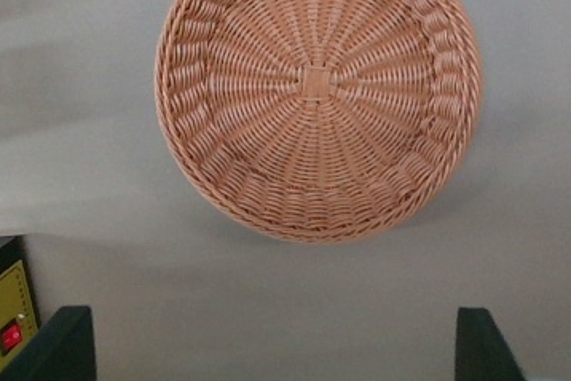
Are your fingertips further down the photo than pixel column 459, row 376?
No.
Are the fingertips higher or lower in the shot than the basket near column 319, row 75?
In the shot, the fingertips appear lower than the basket near column 319, row 75.
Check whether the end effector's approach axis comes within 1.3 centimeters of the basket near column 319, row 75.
No.
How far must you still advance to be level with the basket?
The basket lies ahead of the gripper tips, along the gripper axis, by 44.0 centimeters.
